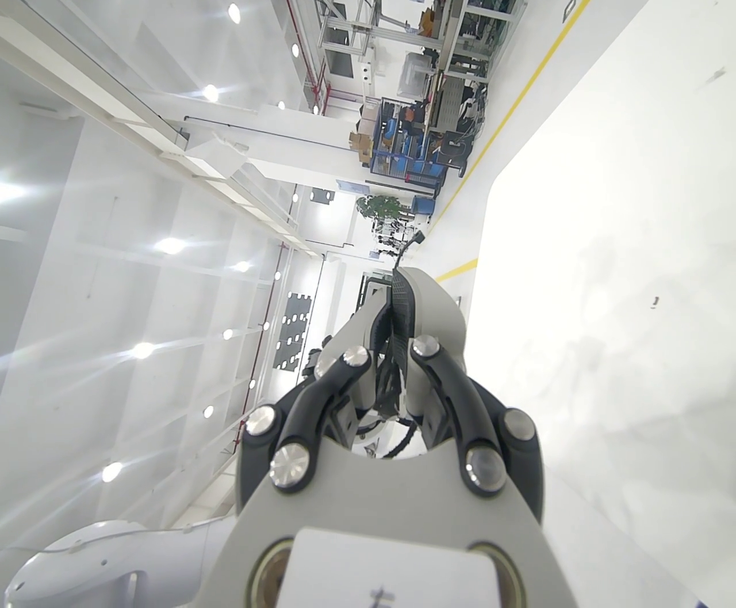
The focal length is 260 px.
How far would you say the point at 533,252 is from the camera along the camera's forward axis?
0.449 m

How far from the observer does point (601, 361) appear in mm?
282

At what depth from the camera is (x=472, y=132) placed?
11.157ft

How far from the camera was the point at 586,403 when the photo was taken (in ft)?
0.950

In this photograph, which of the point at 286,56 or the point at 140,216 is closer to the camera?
the point at 140,216

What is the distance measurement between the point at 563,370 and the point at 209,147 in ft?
18.799

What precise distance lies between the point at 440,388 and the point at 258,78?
7.590 metres

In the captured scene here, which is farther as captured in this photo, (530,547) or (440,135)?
(440,135)

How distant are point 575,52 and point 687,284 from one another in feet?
7.200

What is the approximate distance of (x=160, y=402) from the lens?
476.5 centimetres

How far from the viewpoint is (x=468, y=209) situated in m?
3.166

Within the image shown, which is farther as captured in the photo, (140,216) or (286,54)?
(286,54)

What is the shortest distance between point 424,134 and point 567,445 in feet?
14.660

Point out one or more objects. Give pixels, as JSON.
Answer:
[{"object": "thin black zip tie", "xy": [399, 259]}]

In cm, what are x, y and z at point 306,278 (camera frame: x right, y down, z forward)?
(-263.9, -18.2, 811.8)

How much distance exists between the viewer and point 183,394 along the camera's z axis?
520.6 cm

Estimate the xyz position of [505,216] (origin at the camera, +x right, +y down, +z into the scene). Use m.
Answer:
(0.265, -0.157, 0.585)

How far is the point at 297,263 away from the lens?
8159 mm
